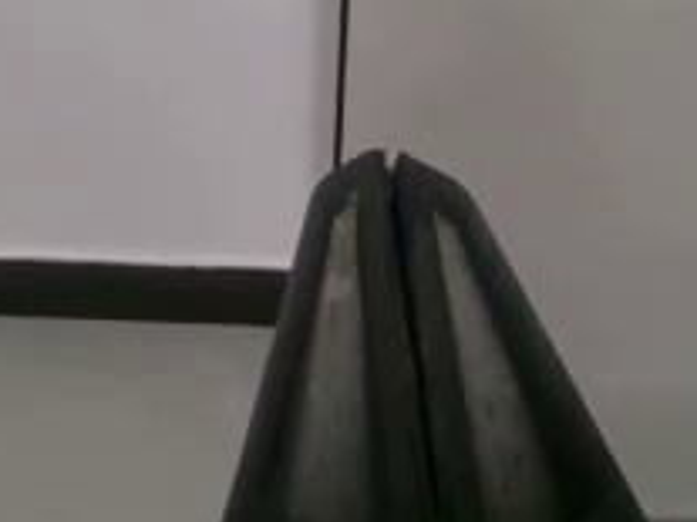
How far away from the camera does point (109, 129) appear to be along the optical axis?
2.502ft

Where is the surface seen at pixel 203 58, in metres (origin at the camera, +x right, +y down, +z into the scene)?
(-0.096, -0.133, 0.721)

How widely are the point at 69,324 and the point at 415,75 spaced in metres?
0.55

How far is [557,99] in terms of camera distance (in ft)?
1.40

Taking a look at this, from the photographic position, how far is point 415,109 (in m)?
0.42

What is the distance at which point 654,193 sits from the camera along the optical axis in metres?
0.47

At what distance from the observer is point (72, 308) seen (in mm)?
883

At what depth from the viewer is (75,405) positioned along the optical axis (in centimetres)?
84.0

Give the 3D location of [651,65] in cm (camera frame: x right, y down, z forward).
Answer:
(11.3, -7.3, 41.7)

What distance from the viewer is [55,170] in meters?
0.79

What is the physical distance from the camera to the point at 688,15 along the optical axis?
40.1 cm

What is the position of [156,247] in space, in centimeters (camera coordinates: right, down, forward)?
(-14.9, -1.0, 84.6)

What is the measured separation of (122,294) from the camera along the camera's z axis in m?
0.87

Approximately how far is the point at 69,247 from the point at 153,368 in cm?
11.6
